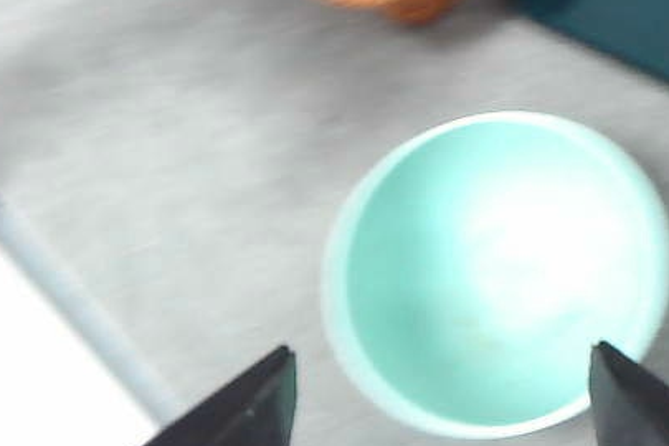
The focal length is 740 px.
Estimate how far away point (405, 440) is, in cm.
29.8
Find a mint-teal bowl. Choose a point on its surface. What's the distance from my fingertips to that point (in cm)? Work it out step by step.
Where the fingertips would meet: at (445, 368), depth ~ 12.3 cm
Mint-teal bowl: at (504, 245), depth ~ 32.0 cm
Forward = object depth - fingertip depth = 32.0 - 12.3 = 19.7 cm
Right of the fingertips ~ 2.7 cm
Down from the fingertips ~ -0.6 cm
Distance = sqrt(forward**2 + right**2 + down**2) = sqrt(19.7**2 + 2.7**2 + (-0.6)**2) = 19.9 cm
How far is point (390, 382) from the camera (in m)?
0.255
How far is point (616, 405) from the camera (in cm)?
10.3
